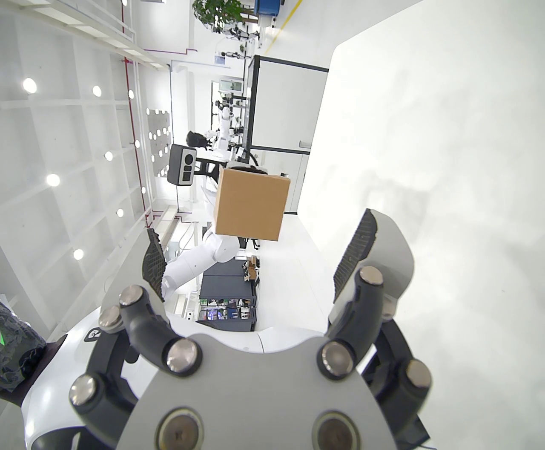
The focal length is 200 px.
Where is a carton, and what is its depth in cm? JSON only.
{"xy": [251, 205], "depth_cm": 25.2}
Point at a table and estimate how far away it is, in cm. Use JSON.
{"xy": [425, 128], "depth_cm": 31.6}
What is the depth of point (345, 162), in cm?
54.6
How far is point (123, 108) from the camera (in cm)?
584.2
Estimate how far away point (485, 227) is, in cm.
22.6
